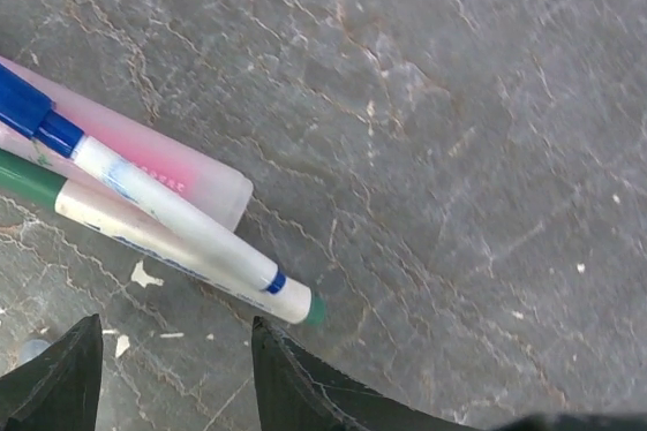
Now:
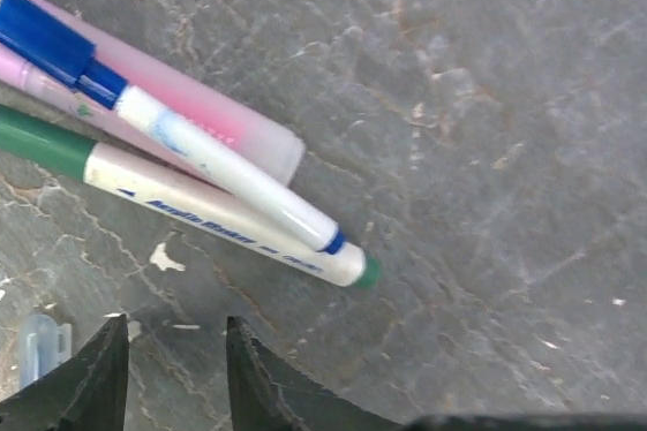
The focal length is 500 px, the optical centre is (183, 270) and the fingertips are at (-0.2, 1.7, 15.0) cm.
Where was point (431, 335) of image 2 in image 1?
[403, 318]
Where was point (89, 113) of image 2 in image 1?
[48, 163]
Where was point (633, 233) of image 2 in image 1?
[590, 201]
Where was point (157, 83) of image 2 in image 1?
[110, 131]
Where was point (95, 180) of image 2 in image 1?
[66, 214]
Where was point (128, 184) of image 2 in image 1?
[94, 221]
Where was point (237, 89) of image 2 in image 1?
[193, 110]
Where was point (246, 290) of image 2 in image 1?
[223, 297]
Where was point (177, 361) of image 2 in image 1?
[167, 367]
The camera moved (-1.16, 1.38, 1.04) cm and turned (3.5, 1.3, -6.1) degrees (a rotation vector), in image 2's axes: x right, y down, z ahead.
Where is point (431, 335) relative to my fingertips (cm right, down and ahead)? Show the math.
Match in image 1: (403, 318)
Lens distortion: small
With the camera's turn undone = (403, 318) rotated by (-3.5, -1.3, 6.1) degrees = (384, 371)
Shift in x = 384 − 431 = -47 px
Pixels from centre = 384 − 183 = 201 px
Depth = (focal length × move right − pixels from centre × move ahead) ÷ shift = (500 × (-1.16) − 201 × 1.04) ÷ (-47) = (-580 − 209.04) ÷ (-47) = -789.04 ÷ (-47) = 16.8 cm
Right of the camera = (x − centre x) × depth ÷ focal length = (431 − 183) × 16.8 ÷ 500 = 8.3 cm
Down from the camera = (y − centre y) × depth ÷ focal length = (335 − 270) × 16.8 ÷ 500 = 2.2 cm
Offset = (right, down, depth) − fingertips = (8.3, 2.2, 16.8) − (-0.2, 1.7, 15.0) = (8.5, 0.5, 1.8) cm
If I closed now, would that point be between the fingertips? no
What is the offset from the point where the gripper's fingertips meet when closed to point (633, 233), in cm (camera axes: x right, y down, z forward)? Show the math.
Match in image 1: (590, 201)
Lens distortion: small
With the camera's turn undone = (590, 201) rotated by (-3.5, -1.3, 6.1) degrees = (573, 275)
Shift in x = 573 − 633 = -60 px
Pixels from centre = 573 − 183 = 390 px
Depth = (focal length × move right − pixels from centre × move ahead) ÷ shift = (500 × (-1.16) − 390 × 1.04) ÷ (-60) = (-580 − 405.6) ÷ (-60) = -985.6 ÷ (-60) = 16.4 cm
Right of the camera ≈ 15.0 cm
Down from the camera ≈ -1.2 cm
Offset = (right, down, depth) − fingertips = (15.0, -1.2, 16.4) − (-0.2, 1.7, 15.0) = (15.2, -2.9, 1.4) cm
If I closed now, would that point be between the fingertips? no
